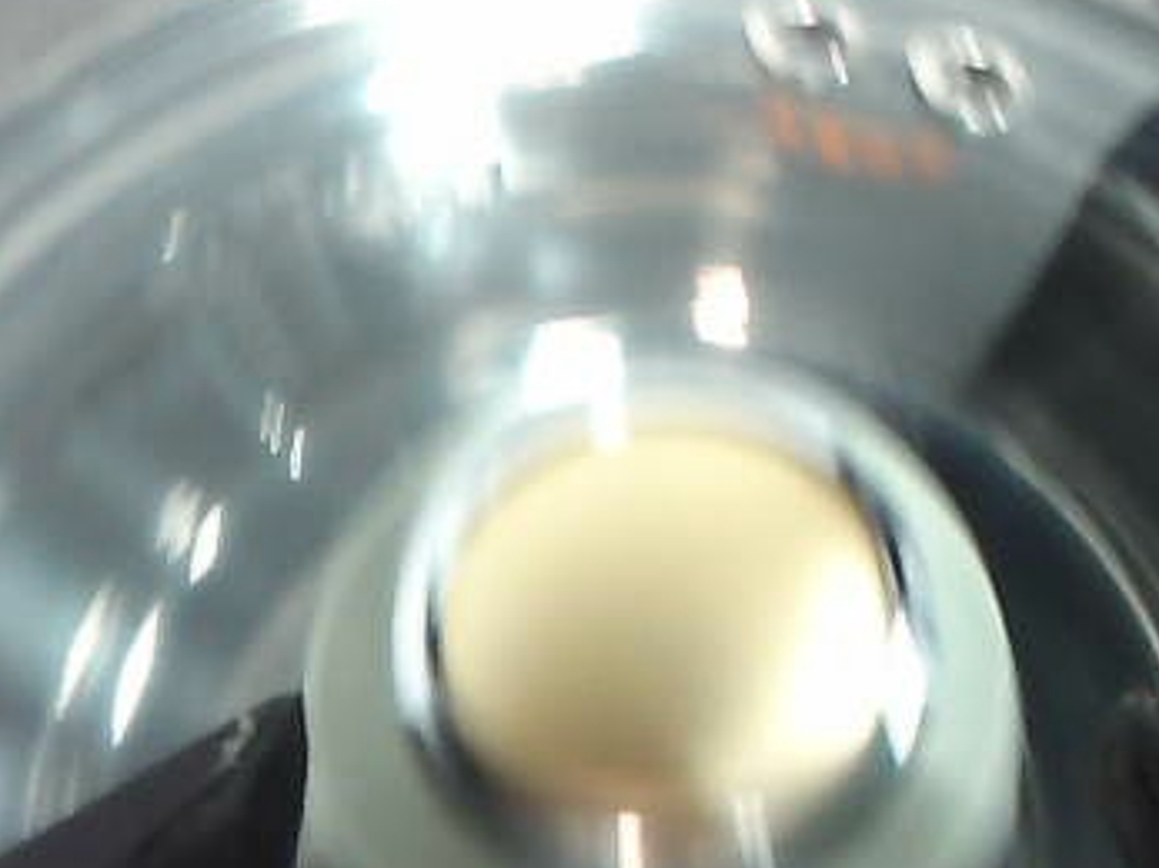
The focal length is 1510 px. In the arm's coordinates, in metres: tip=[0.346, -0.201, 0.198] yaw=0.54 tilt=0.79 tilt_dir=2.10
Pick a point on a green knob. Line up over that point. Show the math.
Green knob: at (673, 666)
Going straight down, the gripper lands at: (712, 739)
Gap right in the image ≈ -0.004 m
Gap up in the image ≈ 0.003 m
Image right, in the arm's axes = (cos(yaw), sin(yaw)) = (cos(0.54), sin(0.54)) = (0.858, 0.514)
Image up, in the arm's axes = (-sin(yaw), cos(yaw)) = (-0.514, 0.858)
Move = gap right × image right + gap up × image up = -0.004 × (0.858, 0.514) + 0.003 × (-0.514, 0.858) = (-0.005, 0.001) m
New position = tip + move = (0.346, -0.201) + (-0.005, 0.001) = (0.341, -0.200) m
Distance to move = √((-0.005)² + 0.001²) = 0.005 m
Already lined up (within 0.02 m)? 0.005 < 0.02, so yes
